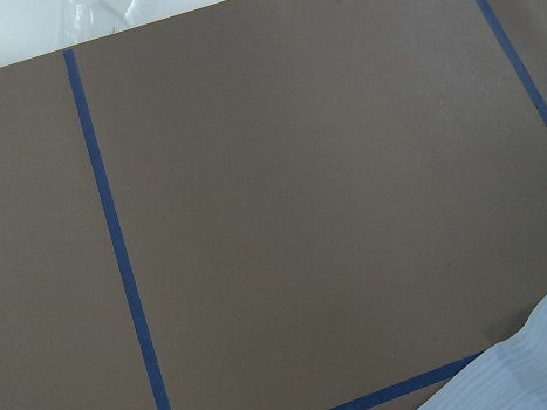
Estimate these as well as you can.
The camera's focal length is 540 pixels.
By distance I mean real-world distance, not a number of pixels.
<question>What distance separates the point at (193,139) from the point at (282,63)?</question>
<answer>11.3 centimetres</answer>
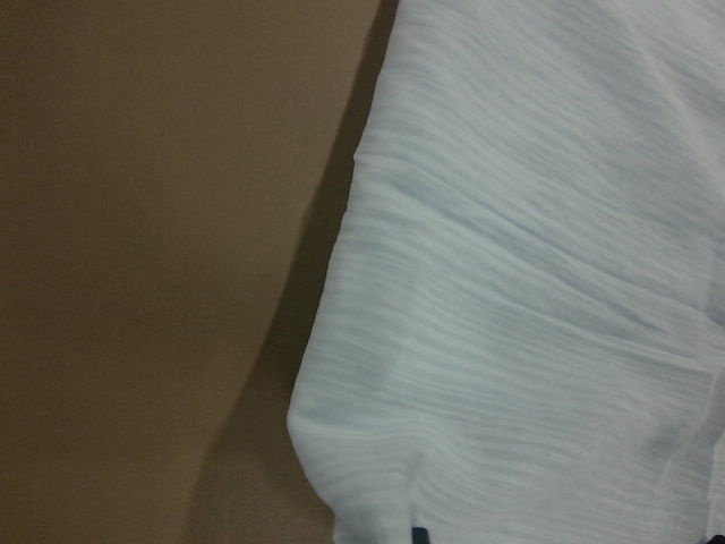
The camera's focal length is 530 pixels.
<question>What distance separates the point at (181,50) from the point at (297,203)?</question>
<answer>6.2 centimetres</answer>
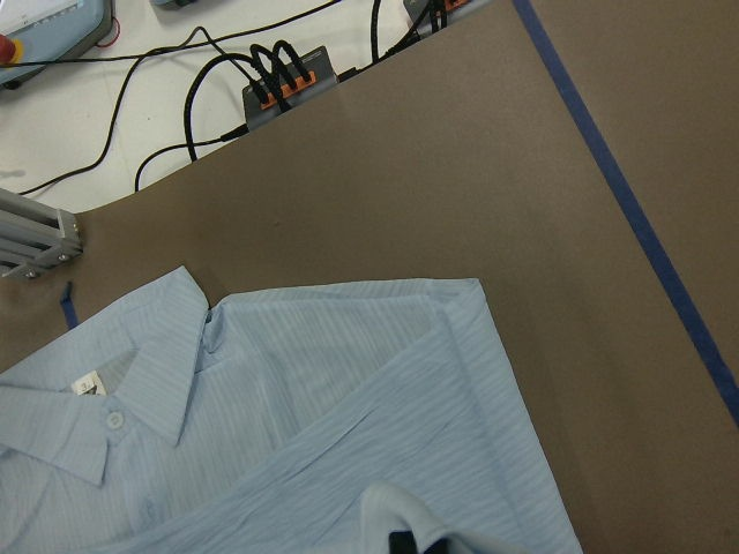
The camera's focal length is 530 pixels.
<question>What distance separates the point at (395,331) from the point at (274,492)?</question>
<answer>13.0 centimetres</answer>
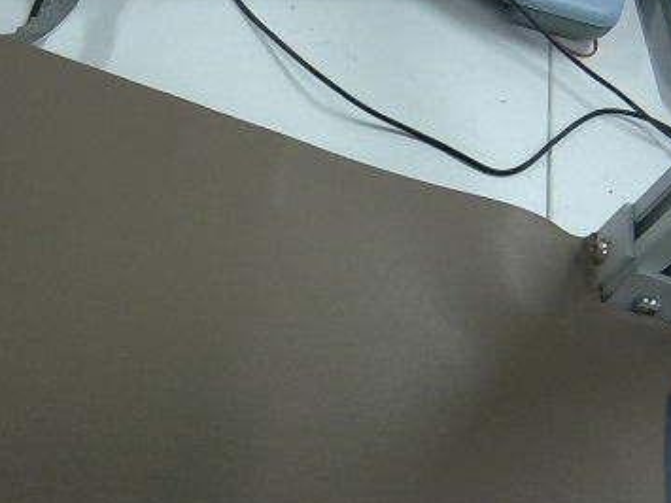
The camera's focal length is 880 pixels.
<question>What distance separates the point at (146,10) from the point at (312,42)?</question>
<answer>10.1 centimetres</answer>
